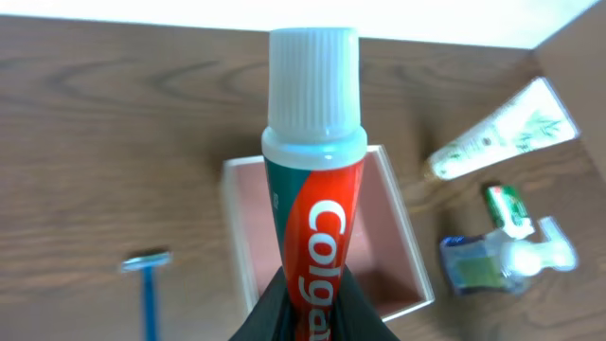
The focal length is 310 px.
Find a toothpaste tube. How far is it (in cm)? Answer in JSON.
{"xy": [314, 134], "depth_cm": 5.4}
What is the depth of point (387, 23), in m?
0.567
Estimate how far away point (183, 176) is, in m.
0.386
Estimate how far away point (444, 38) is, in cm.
65.5
